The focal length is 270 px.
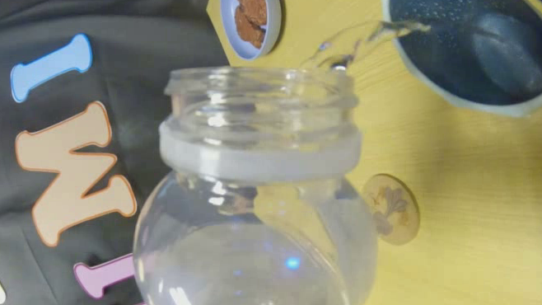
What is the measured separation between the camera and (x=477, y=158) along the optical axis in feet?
0.57

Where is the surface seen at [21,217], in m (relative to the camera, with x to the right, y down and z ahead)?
(-0.678, 0.142, 0.480)

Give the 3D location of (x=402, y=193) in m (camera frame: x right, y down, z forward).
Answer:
(0.139, 0.042, 0.260)

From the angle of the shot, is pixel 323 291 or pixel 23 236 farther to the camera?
pixel 23 236

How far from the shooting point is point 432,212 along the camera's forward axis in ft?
0.74

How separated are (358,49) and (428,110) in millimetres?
105

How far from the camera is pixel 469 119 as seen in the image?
0.17 meters

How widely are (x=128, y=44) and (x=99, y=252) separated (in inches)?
25.64

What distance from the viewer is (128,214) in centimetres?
58.0

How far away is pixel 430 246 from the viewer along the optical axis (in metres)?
0.23

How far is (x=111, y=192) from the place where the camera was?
0.57 meters

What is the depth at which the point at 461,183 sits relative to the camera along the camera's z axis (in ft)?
0.63

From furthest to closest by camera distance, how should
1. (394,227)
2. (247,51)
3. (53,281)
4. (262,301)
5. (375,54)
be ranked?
(53,281), (247,51), (394,227), (375,54), (262,301)

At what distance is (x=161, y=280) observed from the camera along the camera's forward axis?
0.190 feet

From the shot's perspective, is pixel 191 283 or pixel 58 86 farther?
pixel 58 86

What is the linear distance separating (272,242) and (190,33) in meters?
0.77

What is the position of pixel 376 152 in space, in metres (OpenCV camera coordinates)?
(0.116, -0.004, 0.285)

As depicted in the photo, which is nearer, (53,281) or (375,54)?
(375,54)

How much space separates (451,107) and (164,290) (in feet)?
0.78

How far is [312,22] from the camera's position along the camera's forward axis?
0.992 ft

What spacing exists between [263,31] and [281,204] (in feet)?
1.28

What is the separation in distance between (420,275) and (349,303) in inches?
10.21

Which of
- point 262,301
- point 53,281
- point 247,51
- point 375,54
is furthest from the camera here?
point 53,281
